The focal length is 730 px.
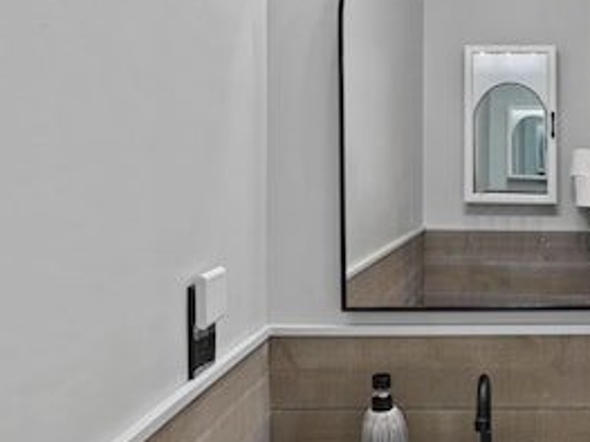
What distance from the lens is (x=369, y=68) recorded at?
4.85ft

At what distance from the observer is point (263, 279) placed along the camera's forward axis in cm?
148

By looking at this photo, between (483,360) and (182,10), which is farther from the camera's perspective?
(483,360)

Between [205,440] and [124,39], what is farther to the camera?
[205,440]

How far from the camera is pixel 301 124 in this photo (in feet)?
4.88

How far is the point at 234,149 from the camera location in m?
1.30

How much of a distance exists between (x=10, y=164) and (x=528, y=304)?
3.33 feet

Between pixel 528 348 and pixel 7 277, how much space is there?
998mm

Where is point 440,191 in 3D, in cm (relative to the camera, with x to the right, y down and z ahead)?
(30, -6, 149)

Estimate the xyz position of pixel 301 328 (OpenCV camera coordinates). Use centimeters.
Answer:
(2, 21, 149)

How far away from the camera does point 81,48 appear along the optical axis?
813mm

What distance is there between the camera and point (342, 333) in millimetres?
1468

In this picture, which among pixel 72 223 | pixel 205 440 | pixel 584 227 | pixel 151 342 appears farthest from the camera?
pixel 584 227

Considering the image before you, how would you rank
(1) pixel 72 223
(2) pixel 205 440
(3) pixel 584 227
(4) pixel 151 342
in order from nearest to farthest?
(1) pixel 72 223 < (4) pixel 151 342 < (2) pixel 205 440 < (3) pixel 584 227

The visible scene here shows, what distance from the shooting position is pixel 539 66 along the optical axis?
1413mm

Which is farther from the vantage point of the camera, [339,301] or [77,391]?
[339,301]

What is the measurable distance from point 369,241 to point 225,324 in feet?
1.18

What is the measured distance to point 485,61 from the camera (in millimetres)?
1442

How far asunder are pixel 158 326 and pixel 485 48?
0.86m

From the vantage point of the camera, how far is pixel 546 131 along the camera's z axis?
1.42 metres

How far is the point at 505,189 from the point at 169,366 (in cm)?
76

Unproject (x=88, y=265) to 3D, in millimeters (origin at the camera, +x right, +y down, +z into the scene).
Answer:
(-213, 46, 842)

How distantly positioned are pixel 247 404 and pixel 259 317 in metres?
0.16
